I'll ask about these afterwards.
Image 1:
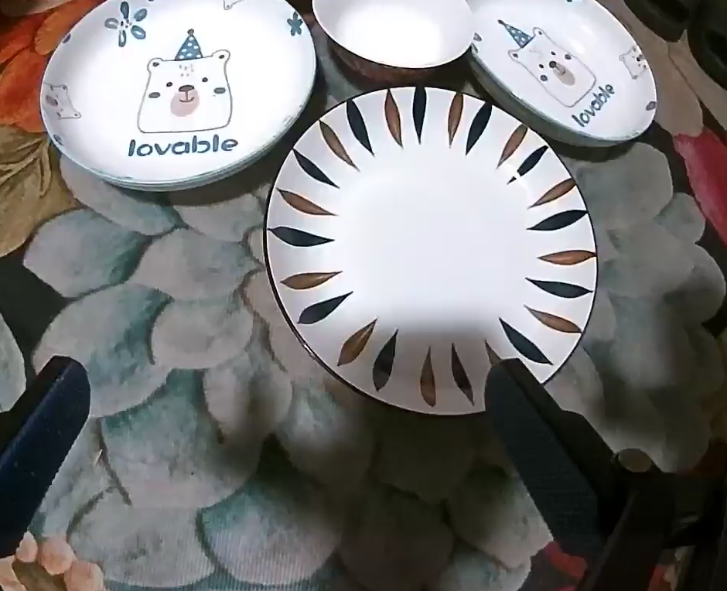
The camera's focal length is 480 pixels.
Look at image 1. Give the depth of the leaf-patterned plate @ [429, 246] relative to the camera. 284 millimeters.
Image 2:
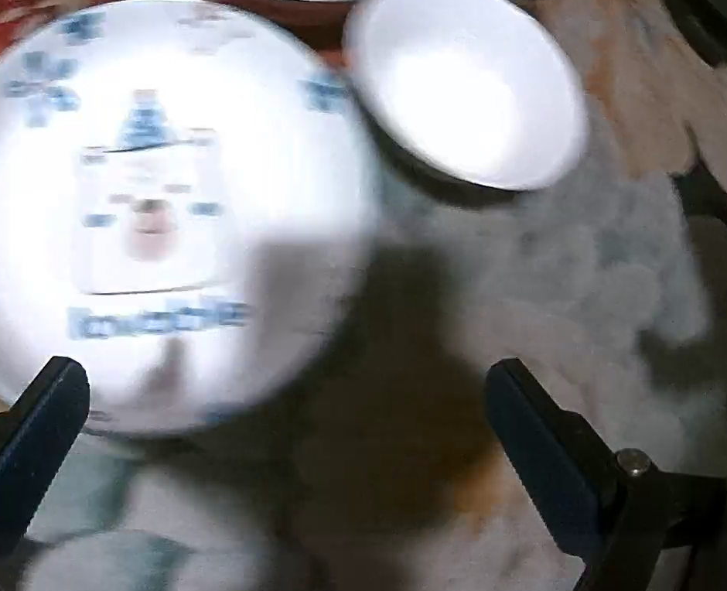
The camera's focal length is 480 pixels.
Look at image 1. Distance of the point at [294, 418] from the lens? 249 millimeters.
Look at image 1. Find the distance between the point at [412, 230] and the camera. 285 millimeters.
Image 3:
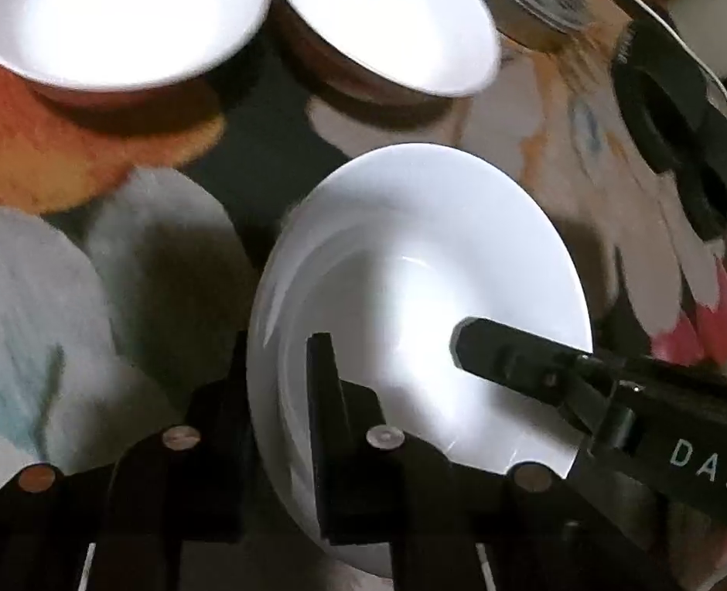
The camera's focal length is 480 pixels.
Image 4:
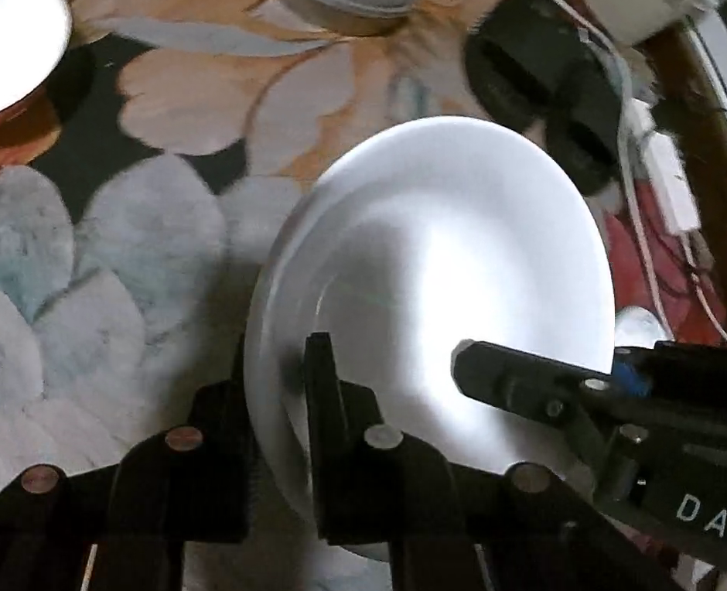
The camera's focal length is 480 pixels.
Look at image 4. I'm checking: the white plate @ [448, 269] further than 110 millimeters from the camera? Yes.
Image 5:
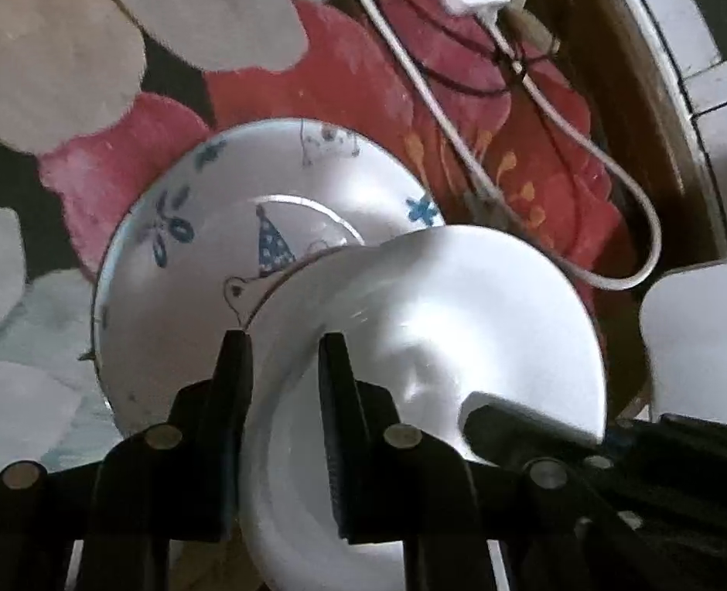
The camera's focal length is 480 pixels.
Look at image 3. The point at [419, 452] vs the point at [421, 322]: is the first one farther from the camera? No.
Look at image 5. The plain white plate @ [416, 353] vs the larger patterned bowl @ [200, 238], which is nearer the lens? The plain white plate.
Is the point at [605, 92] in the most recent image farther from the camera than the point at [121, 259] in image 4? Yes.
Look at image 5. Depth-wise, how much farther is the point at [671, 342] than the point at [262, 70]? 64 millimeters.
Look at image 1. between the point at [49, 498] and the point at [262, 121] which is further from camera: The point at [262, 121].
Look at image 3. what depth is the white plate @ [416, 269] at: 156 millimeters.
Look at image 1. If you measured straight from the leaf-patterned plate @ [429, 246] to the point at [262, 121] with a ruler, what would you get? 131 millimeters.
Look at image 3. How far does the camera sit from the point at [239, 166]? 174 millimeters.
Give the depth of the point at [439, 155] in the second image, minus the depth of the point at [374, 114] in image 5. -89 millimeters.
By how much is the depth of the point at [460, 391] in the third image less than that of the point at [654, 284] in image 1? 151 millimeters.
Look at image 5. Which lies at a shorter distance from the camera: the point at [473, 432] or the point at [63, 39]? The point at [473, 432].
